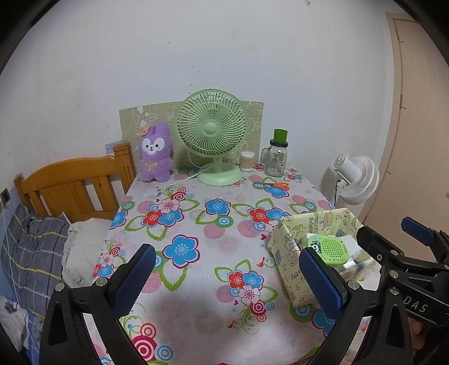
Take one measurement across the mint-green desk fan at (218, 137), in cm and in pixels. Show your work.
True span ≈ 20.4 cm
Endpoints: (177, 133), (243, 140)
Span in the image = √((243 - 177)² + (140 - 133)²) = 66 px
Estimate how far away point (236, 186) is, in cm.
61.2
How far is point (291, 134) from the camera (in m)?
0.751
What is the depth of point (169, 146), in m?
0.608
